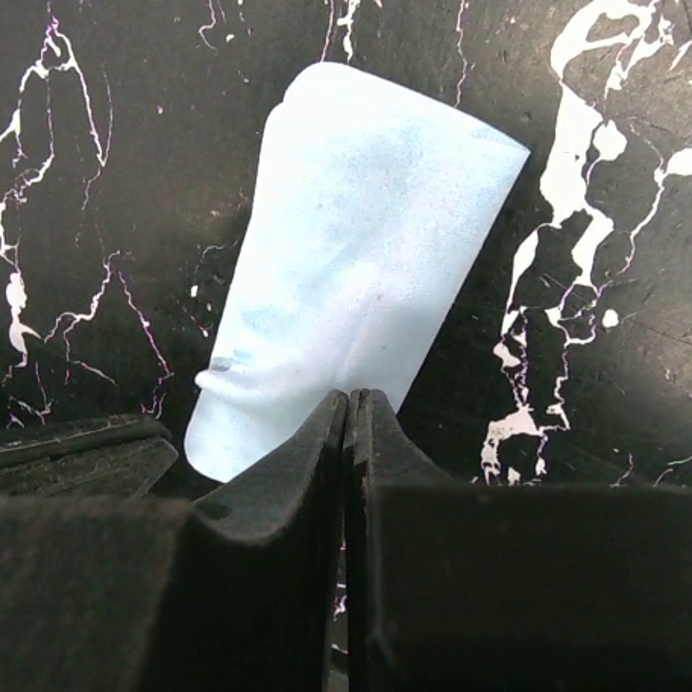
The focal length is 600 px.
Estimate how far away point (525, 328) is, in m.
0.159
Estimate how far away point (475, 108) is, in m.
0.146
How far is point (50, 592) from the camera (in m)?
0.030
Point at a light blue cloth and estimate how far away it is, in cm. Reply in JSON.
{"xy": [358, 267], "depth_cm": 16.4}
